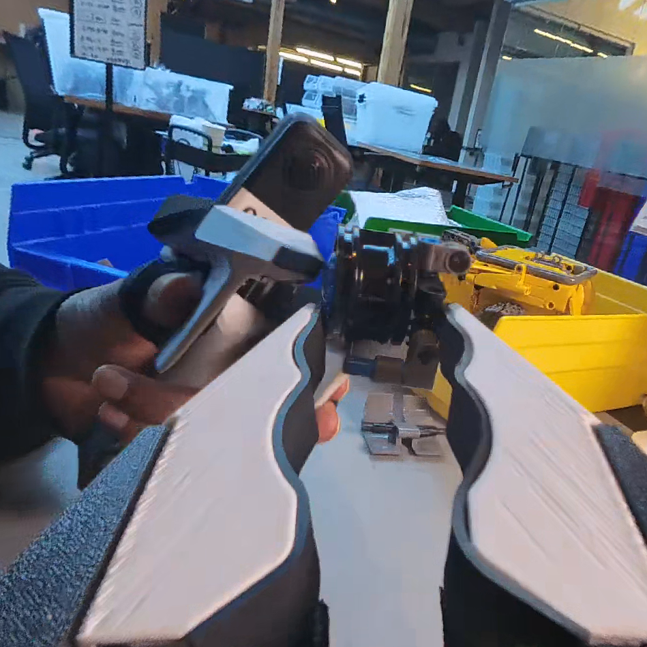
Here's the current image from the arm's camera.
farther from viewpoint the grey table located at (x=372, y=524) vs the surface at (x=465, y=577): grey table located at (x=372, y=524)
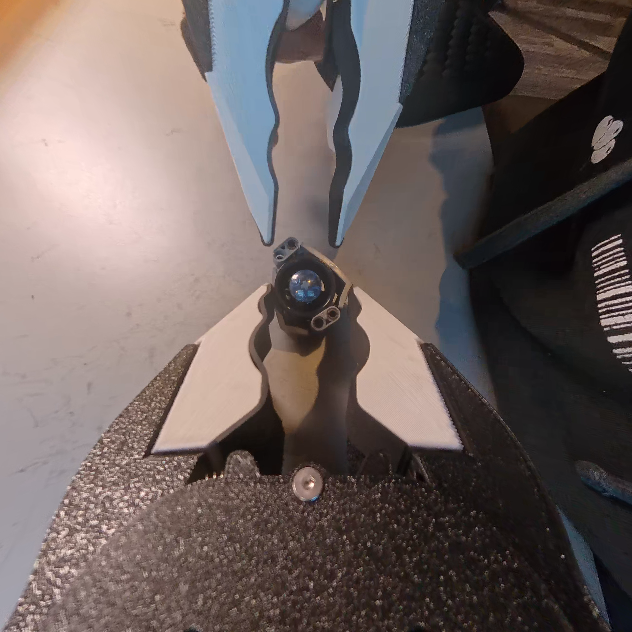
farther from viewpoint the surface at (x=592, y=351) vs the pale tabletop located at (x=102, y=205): pale tabletop located at (x=102, y=205)
